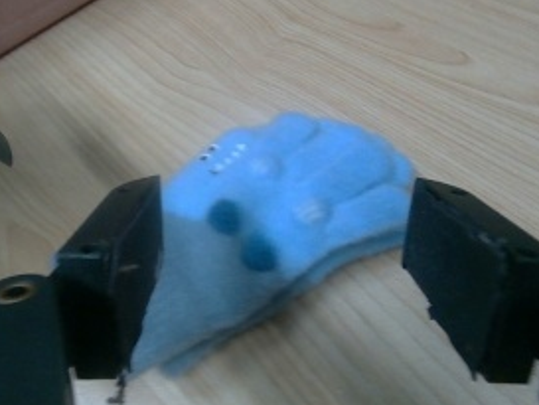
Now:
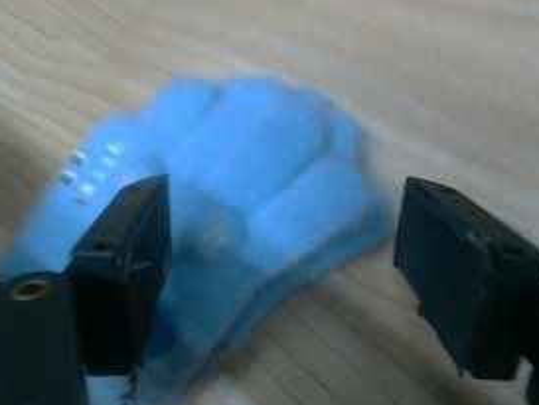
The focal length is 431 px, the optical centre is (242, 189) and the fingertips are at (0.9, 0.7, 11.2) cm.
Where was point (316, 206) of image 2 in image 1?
[379, 209]
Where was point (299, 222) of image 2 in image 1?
[366, 216]
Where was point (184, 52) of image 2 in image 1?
[288, 95]
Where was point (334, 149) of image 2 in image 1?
[395, 178]
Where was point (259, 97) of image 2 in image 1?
[348, 134]
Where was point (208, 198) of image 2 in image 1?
[308, 190]
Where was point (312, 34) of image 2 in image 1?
[383, 101]
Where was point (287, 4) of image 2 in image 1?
[367, 78]
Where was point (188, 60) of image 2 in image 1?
[291, 101]
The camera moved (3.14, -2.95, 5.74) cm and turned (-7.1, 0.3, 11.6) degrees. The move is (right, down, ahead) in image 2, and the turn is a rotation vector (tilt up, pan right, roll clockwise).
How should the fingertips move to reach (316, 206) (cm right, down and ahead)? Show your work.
In image 1: (379, 209)
Lens distortion: small
Corrected for the turn = (379, 209) rotated by (7.1, -0.3, -11.6) degrees = (373, 128)
Parallax in y = 128 − 206 = -78 px
Pixels from centre = 128 − 189 = -61 px
Depth = (focal length × move down − pixels from centre × move ahead) ÷ parallax = (431 × (-2.95) − (-61) × 5.74) ÷ (-78) = (-1271.45 − (-350.14)) ÷ (-78) = -921.31 ÷ (-78) = 11.8 cm
Right of the camera = (x − centre x) × depth ÷ focal length = (316 − 242) × 11.8 ÷ 431 = 2.0 cm
Down from the camera = (y − centre y) × depth ÷ focal length = (206 − 189) × 11.8 ÷ 431 = 0.5 cm
From the fingertips = (right, down, depth) − fingertips = (2.0, 0.5, 11.8) − (0.9, 0.7, 11.2) = (1.1, -0.2, 0.6) cm
Between the fingers? maybe
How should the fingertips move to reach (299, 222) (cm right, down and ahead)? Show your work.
In image 1: (366, 216)
Lens distortion: small
Corrected for the turn = (366, 216) rotated by (7.1, -0.3, -11.6) degrees = (362, 138)
Parallax in y = 138 − 222 = -84 px
Pixels from centre = 138 − 189 = -51 px
Depth = (focal length × move down − pixels from centre × move ahead) ÷ parallax = (431 × (-2.95) − (-51) × 5.74) ÷ (-84) = (-1271.45 − (-292.74)) ÷ (-84) = -978.71 ÷ (-84) = 11.7 cm
Right of the camera = (x − centre x) × depth ÷ focal length = (299 − 242) × 11.7 ÷ 431 = 1.5 cm
Down from the camera = (y − centre y) × depth ÷ focal length = (222 − 189) × 11.7 ÷ 431 = 0.9 cm
From the fingertips = (right, down, depth) − fingertips = (1.5, 0.9, 11.7) − (0.9, 0.7, 11.2) = (0.6, 0.2, 0.5) cm
Between the fingers? yes
